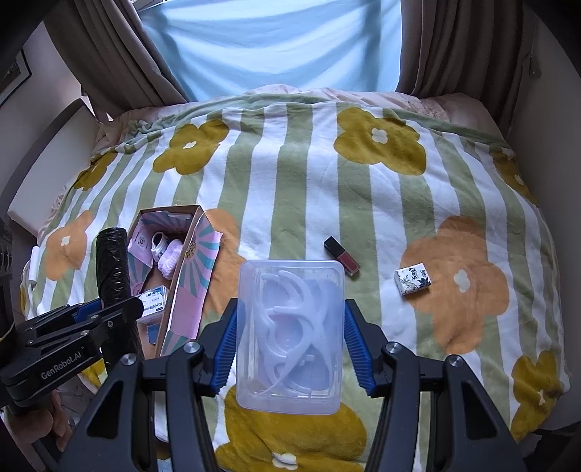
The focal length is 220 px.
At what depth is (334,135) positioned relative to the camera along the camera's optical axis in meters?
0.518

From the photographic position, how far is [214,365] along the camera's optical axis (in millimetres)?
69

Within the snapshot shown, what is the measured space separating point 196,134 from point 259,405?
748 millimetres

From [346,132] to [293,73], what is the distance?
0.571m

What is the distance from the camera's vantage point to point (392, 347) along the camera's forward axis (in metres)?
0.072

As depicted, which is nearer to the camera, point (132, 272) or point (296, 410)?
point (296, 410)

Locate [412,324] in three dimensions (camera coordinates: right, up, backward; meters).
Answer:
(0.211, -0.137, -0.325)

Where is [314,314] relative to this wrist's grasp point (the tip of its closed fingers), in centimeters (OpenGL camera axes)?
(1.1, 0.2, 2.3)

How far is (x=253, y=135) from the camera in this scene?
0.574 metres

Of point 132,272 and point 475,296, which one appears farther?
point 132,272

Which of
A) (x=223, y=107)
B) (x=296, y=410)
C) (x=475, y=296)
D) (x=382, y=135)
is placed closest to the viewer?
(x=296, y=410)

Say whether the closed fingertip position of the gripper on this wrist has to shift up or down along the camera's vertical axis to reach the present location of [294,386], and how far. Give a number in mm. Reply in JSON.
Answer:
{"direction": "down", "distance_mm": 35}

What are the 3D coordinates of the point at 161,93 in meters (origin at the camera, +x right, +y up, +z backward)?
(-0.610, 0.713, -0.722)

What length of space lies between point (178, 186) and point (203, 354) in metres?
0.552

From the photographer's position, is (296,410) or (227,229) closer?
(296,410)

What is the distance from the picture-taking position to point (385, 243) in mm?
401

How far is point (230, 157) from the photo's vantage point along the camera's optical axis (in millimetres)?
518

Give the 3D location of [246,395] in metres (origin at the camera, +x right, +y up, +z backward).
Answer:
(-0.023, -0.079, -0.096)

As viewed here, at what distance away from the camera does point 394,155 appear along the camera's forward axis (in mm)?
469

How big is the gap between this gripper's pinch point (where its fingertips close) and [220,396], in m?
0.289

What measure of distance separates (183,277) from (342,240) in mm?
294

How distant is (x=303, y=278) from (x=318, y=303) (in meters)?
0.015

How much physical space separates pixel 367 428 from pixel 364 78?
1.161m

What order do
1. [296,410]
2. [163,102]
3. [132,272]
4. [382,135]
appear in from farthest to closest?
[163,102]
[382,135]
[132,272]
[296,410]

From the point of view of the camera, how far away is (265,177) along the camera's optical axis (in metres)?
0.492

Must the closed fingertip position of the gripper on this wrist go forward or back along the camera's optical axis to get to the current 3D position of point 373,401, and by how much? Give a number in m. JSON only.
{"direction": "forward", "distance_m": 0.118}

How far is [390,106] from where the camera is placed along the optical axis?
549 millimetres
